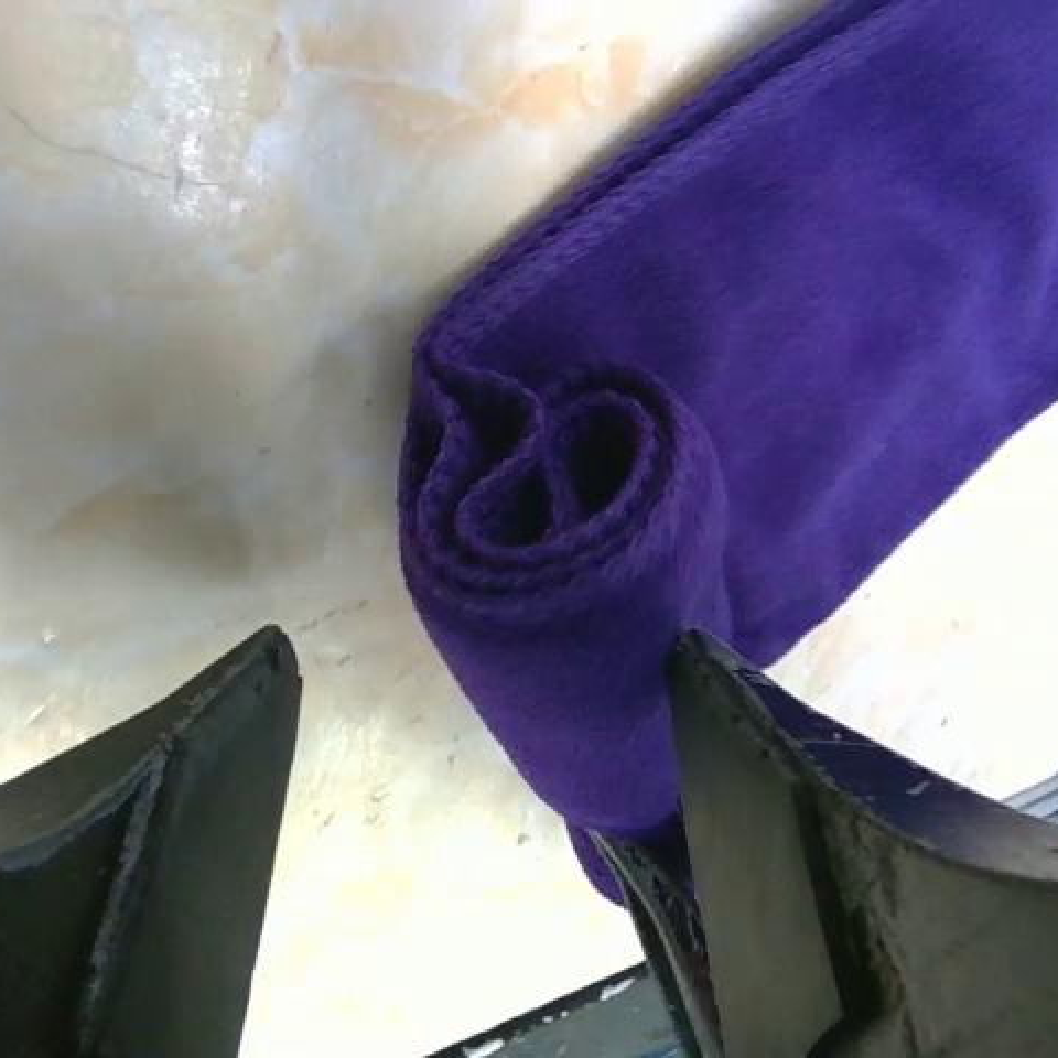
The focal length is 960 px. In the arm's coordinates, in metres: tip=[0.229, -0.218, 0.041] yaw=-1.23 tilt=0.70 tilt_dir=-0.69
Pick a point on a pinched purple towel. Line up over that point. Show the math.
Pinched purple towel: pixel (754, 347)
Going straight down, the gripper lands at: (480, 652)
Gap right in the image ≈ 0.063 m
Gap up in the image ≈ 0.036 m
Image right, in the arm's axes = (cos(yaw), sin(yaw)) = (cos(-1.23), sin(-1.23)) = (0.334, -0.942)
Image up, in the arm's axes = (-sin(yaw), cos(yaw)) = (0.942, 0.334)
Move = gap right * image right + gap up * image up = 0.063 * (0.334, -0.942) + 0.036 * (0.942, 0.334) = (0.055, -0.047) m
Goal = tip + move = (0.229, -0.218) + (0.055, -0.047) = (0.284, -0.265) m
Distance to move = sqrt(0.055^2 + (-0.047)^2) = 0.072 m
Lined up before moving (within 0.02 m)? 0.072 >= 0.02, so no
